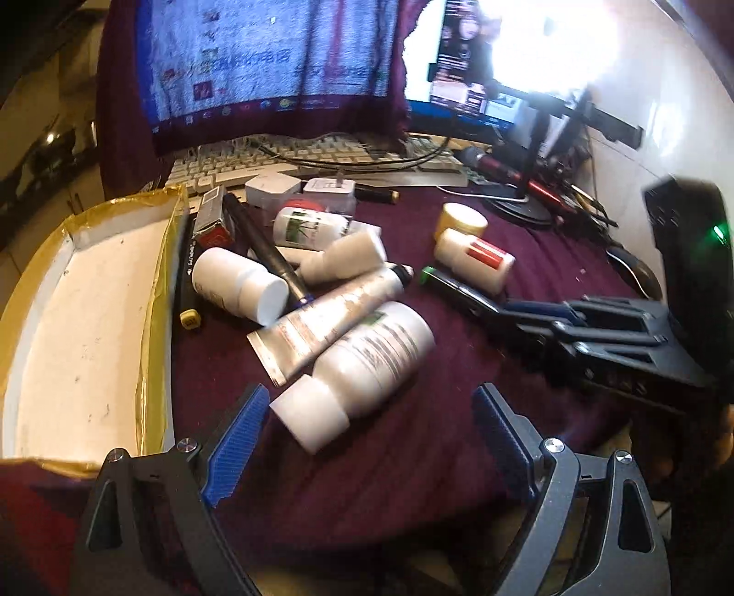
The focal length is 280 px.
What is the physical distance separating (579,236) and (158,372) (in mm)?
464

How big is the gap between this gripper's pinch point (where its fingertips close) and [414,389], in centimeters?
2.7

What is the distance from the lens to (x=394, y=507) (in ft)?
0.324

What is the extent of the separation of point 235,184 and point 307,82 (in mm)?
170

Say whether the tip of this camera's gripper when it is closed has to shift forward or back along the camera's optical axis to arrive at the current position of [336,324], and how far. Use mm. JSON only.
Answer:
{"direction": "forward", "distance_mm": 23}

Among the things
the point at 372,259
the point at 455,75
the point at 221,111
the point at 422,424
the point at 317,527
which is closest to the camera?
the point at 317,527

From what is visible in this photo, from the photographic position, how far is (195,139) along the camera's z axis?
0.280 m

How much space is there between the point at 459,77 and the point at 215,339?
34.2 cm

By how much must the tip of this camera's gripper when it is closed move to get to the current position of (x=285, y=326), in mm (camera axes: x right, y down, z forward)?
(-45, -27, 21)

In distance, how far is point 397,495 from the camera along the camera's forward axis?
4.04 inches

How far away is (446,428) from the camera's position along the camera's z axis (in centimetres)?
12.6

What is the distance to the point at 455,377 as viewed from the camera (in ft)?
0.483

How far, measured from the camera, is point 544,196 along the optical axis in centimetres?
33.0

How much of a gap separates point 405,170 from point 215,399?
1.148 ft

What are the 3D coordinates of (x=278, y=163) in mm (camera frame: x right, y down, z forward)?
(-110, -183, 302)

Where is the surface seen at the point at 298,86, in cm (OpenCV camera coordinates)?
(-9.1, -29.7, 27.7)

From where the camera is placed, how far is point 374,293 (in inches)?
6.47

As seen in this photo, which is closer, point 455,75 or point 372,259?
point 372,259

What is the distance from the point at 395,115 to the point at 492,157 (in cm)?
19.4

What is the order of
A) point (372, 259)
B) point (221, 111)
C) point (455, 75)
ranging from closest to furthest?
point (372, 259) → point (455, 75) → point (221, 111)

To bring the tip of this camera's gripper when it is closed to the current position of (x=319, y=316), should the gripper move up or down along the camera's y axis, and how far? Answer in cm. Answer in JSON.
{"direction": "up", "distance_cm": 3.2}

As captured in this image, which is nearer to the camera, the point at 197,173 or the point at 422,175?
the point at 197,173

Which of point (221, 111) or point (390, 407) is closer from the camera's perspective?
point (390, 407)

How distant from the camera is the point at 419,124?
406 millimetres

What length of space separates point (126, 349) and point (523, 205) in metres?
0.430

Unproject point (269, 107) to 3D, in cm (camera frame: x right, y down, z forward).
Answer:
(-13.1, -27.2, 28.9)

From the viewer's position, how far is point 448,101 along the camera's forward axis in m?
0.248
